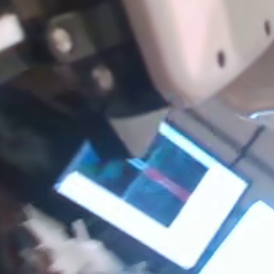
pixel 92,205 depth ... 2.13 m.
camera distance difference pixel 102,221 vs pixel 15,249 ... 0.36 m.
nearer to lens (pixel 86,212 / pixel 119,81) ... Pixel 119,81.
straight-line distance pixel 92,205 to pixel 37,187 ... 0.17 m.
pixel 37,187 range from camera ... 2.23 m.
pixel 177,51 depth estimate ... 0.17 m.
